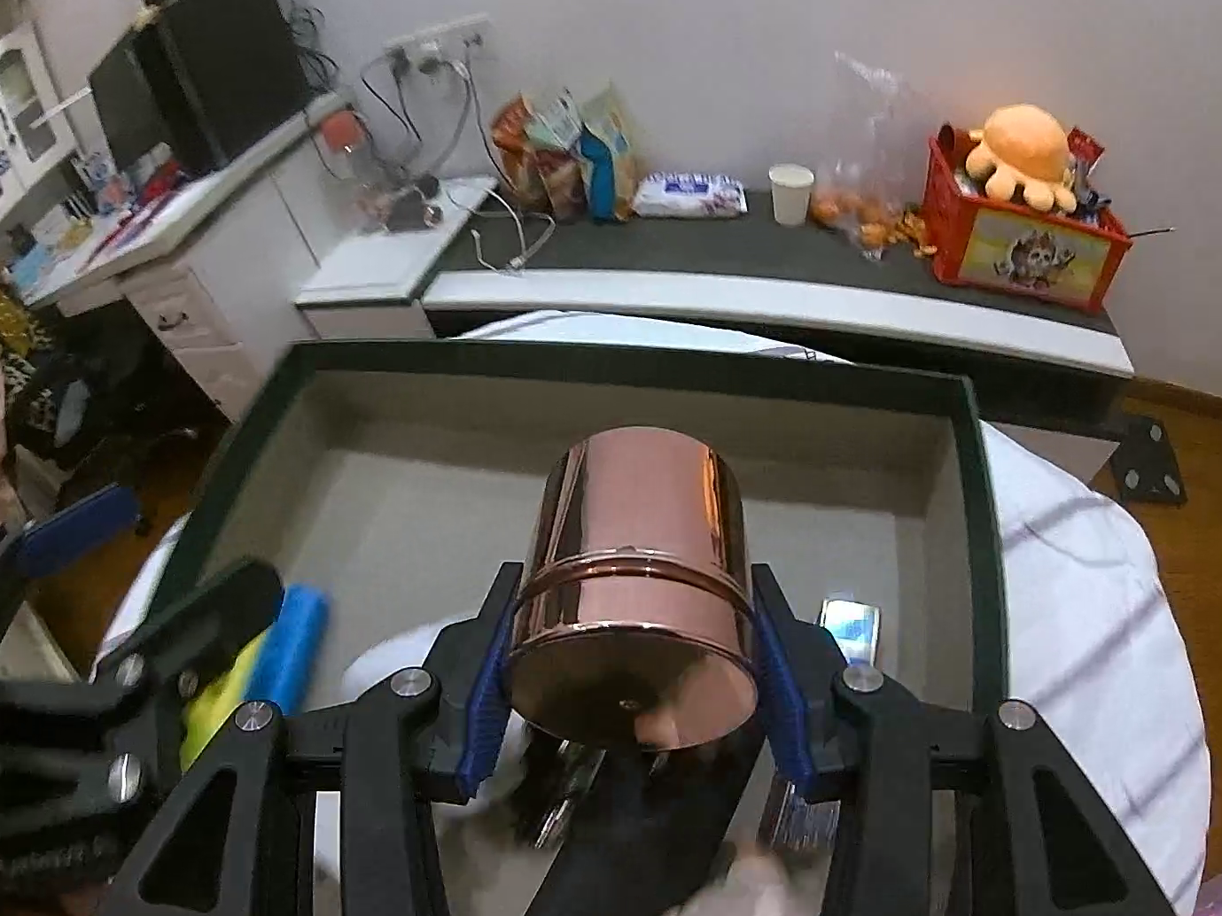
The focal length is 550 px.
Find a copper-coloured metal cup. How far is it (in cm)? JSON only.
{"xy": [634, 632], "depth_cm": 7.8}
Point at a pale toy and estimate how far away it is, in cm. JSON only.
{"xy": [1023, 149], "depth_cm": 54.6}
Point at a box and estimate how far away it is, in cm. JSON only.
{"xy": [993, 244], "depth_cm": 64.4}
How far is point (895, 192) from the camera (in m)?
0.788
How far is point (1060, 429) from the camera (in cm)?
68.8
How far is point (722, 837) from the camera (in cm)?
12.6
